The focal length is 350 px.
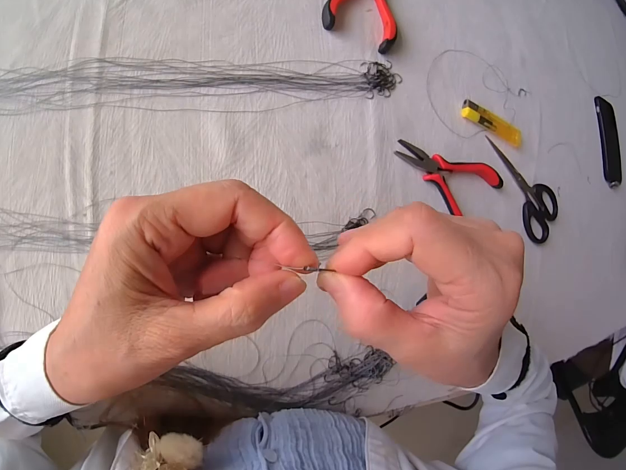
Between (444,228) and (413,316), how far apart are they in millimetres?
41

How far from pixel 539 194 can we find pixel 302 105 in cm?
28.4

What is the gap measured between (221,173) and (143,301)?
0.535 ft

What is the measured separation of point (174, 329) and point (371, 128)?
23.4 cm

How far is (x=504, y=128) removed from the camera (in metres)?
0.317

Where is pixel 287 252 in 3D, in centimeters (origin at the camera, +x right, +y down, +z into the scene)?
(-0.9, 0.6, 12.5)

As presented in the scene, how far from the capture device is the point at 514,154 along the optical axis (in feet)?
1.072

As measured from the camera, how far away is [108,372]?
0.100 m

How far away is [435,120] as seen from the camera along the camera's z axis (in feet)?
0.978

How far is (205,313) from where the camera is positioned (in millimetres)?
110

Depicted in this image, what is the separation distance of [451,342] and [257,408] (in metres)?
0.203

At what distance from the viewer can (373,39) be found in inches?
11.01

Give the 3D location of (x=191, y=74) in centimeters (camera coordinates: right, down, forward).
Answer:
(-9.3, -12.9, 24.1)

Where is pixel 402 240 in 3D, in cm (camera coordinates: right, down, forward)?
(3.0, 0.2, 11.3)

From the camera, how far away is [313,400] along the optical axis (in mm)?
281

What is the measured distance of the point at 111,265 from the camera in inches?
3.94

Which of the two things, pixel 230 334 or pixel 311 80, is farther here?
pixel 311 80

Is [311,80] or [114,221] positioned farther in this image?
[311,80]

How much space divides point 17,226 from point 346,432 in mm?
317

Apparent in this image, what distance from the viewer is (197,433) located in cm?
21.1
